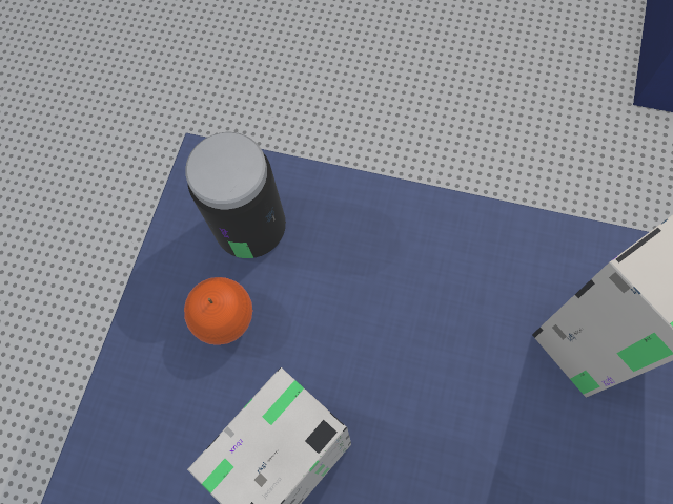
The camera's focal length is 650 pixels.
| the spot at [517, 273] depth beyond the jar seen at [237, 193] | 10.5 centimetres |
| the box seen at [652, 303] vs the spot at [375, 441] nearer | the box seen at [652, 303] |
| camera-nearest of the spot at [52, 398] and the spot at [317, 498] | the spot at [317, 498] |
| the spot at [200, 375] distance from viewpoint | 60.9 centimetres |
